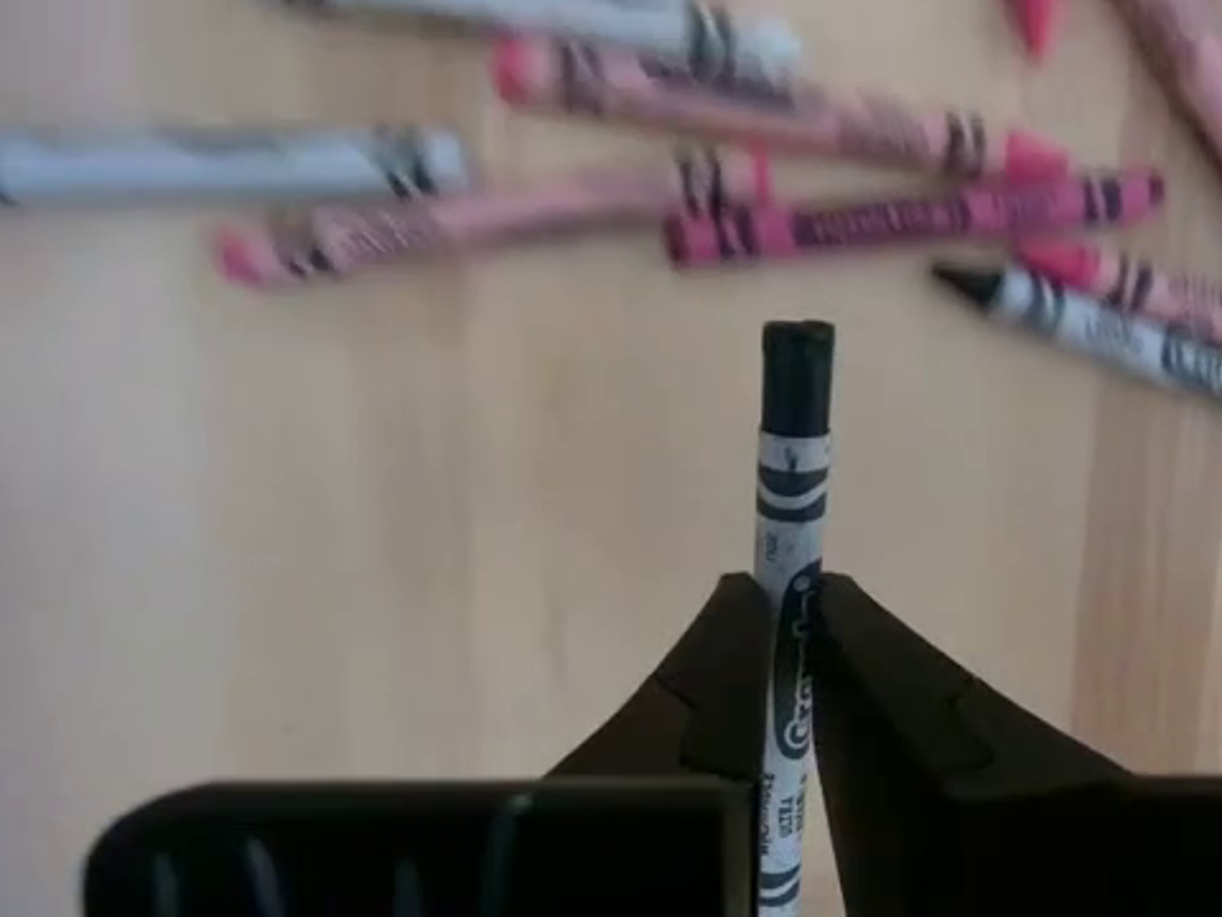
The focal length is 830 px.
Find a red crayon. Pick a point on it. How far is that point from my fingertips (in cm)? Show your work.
Where the fingertips would meet: pixel (800, 604), depth ≈ 10.9 cm
Red crayon: pixel (978, 212), depth ≈ 13.2 cm
Ahead = object depth - fingertip depth = 13.2 - 10.9 = 2.3 cm
Right of the fingertips ≈ 3.1 cm
Down from the fingertips ≈ -5.9 cm
Distance = √(ahead² + right² + down²) = √(2.3² + 3.1² + (-5.9)²) = 7.1 cm
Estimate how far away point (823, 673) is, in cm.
9.2
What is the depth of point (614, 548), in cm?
14.0
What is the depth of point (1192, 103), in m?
0.136
